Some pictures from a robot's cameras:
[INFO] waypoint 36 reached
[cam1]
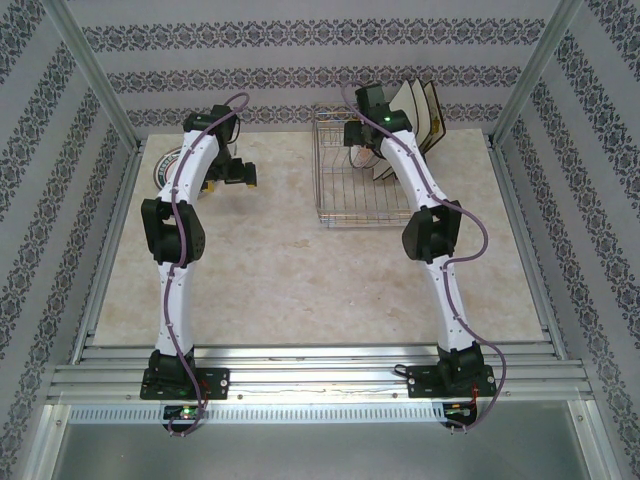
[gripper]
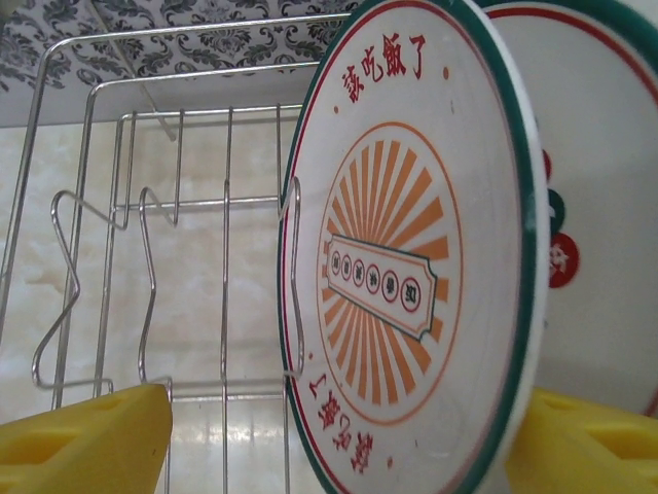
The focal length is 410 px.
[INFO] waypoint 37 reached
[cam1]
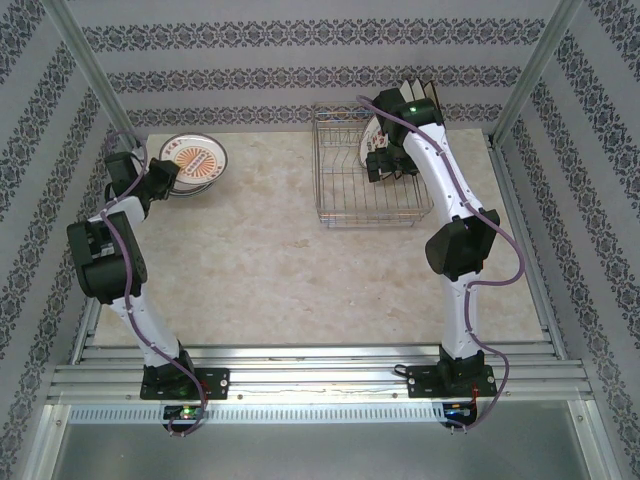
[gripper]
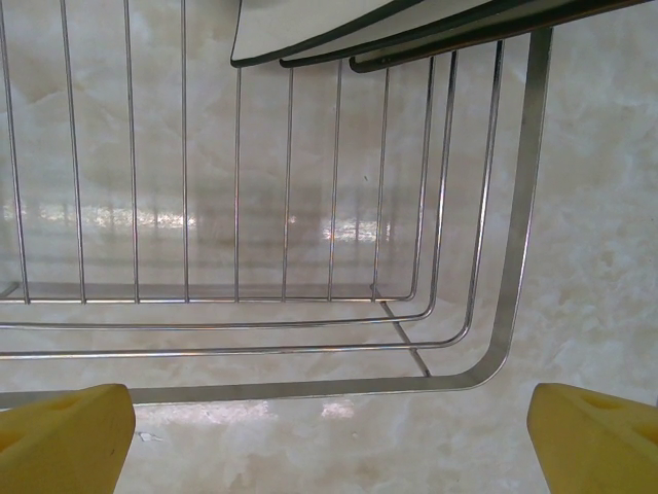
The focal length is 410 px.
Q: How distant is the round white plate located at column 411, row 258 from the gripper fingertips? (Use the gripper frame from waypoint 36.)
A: 54 millimeters.
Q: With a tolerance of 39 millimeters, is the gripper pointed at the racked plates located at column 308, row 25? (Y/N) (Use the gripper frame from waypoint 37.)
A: N
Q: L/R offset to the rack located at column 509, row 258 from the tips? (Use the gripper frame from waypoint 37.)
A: Close to 87 millimeters right.
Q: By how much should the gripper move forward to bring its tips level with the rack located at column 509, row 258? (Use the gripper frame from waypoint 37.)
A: Roughly 105 millimeters.
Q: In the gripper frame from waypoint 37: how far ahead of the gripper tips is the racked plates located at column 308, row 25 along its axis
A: Around 133 millimeters to go.
